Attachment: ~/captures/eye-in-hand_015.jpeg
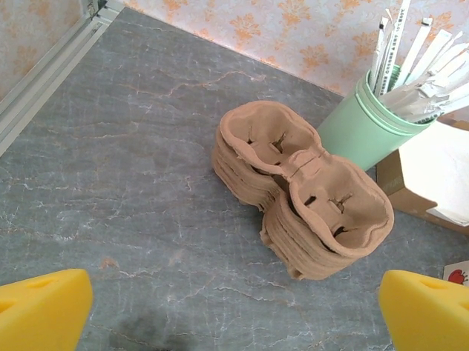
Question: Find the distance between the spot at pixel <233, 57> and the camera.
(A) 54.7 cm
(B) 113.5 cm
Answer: A

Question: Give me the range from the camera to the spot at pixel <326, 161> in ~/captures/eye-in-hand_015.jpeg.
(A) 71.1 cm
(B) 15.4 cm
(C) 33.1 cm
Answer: C

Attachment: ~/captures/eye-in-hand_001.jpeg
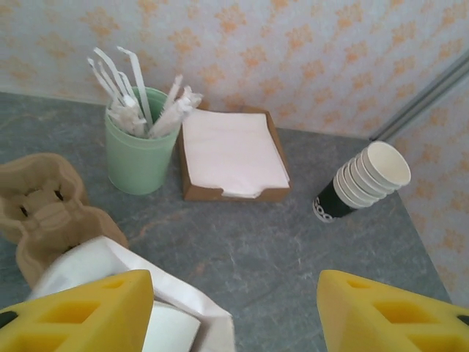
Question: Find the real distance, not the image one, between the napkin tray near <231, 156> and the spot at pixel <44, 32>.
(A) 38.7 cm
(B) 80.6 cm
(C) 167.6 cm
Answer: A

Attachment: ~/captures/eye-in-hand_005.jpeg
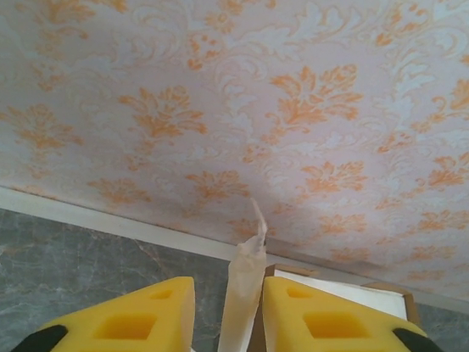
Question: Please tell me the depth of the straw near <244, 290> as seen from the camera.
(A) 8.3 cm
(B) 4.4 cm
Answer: A

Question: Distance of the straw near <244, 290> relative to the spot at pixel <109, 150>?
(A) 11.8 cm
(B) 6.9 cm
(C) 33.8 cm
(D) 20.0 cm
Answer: D

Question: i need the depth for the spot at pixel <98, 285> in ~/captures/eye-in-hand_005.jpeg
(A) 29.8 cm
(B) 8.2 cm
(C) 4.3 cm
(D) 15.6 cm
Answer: A

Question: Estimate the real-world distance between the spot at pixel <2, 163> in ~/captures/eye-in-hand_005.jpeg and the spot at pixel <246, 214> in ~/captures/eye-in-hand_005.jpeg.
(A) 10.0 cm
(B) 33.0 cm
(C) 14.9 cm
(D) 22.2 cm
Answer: D

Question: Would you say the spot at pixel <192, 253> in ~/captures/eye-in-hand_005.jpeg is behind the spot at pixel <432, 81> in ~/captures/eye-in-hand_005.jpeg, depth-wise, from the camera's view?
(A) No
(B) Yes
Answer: B

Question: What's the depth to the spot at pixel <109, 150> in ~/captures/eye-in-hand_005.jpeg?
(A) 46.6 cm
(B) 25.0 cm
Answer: B

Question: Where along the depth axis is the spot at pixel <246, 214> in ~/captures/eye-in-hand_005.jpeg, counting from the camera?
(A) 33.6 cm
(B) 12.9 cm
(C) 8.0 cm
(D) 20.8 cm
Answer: A

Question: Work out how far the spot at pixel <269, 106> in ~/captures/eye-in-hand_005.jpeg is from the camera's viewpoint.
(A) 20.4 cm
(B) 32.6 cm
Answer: A

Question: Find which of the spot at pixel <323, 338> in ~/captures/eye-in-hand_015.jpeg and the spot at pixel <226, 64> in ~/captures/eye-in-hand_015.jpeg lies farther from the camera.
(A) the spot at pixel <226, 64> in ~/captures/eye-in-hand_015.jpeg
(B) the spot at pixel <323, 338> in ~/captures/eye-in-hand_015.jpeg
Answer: A

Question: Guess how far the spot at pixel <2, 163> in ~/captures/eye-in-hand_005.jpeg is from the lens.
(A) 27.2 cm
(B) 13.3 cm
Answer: A

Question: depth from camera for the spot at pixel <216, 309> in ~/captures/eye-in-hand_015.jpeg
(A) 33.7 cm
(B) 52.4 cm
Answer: A

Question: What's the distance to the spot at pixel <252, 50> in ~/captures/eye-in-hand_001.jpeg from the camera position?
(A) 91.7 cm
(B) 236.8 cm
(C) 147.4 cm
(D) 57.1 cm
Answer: D

